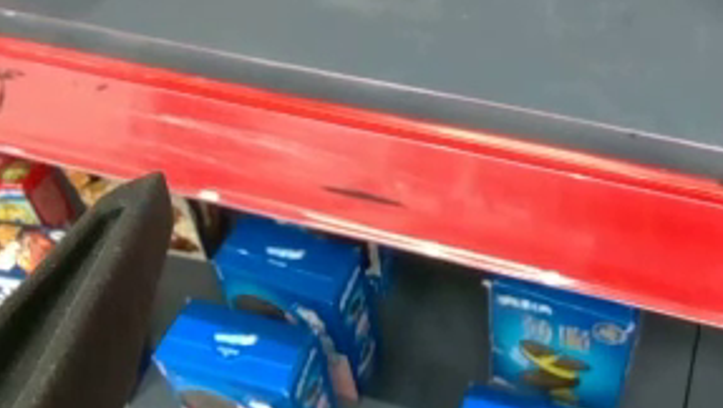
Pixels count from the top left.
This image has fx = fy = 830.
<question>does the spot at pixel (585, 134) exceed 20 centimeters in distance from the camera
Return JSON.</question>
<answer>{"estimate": true}</answer>
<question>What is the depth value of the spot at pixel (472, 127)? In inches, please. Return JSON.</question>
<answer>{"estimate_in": 10.2}</answer>
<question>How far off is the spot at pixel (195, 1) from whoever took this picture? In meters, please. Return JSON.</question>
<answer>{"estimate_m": 0.305}</answer>
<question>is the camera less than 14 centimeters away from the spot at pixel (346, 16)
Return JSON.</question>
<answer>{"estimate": false}</answer>
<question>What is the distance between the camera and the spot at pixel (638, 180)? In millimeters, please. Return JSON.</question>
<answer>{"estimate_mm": 235}</answer>
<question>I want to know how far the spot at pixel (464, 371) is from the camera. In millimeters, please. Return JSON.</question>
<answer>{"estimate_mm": 633}</answer>
